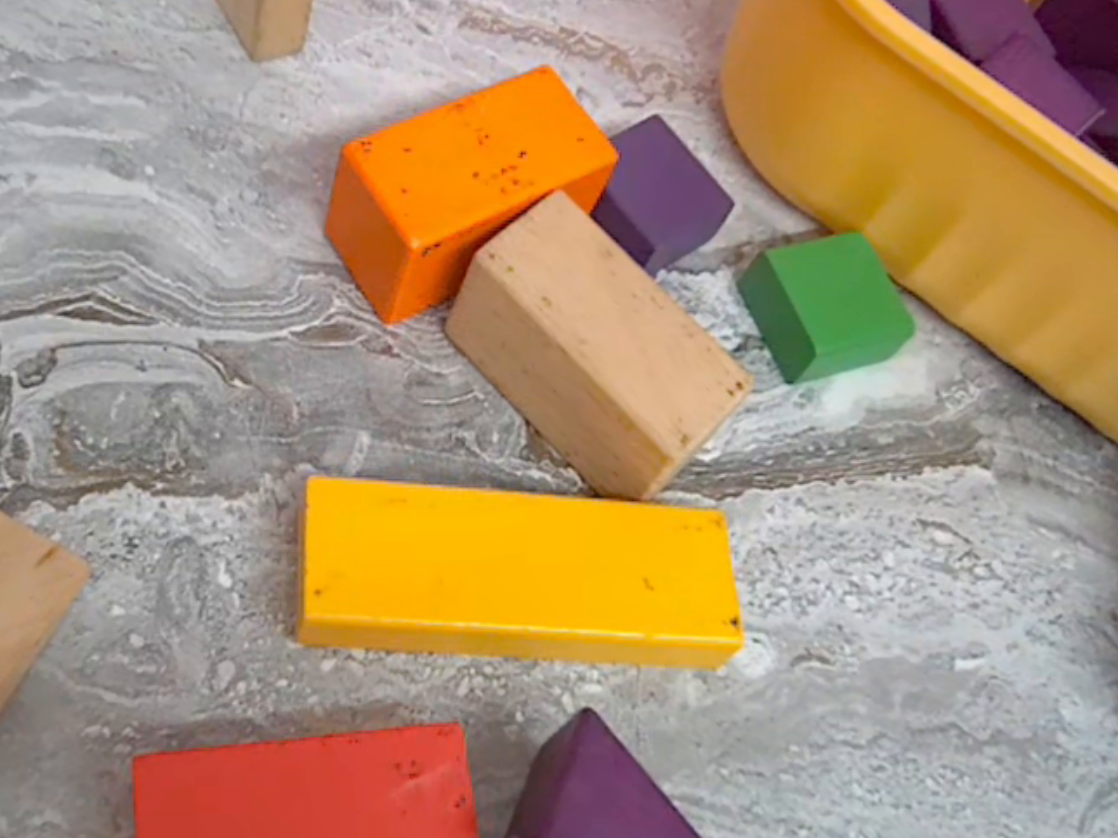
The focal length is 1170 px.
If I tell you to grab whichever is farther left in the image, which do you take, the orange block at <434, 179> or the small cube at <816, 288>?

the orange block

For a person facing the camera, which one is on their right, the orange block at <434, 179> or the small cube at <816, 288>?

the orange block

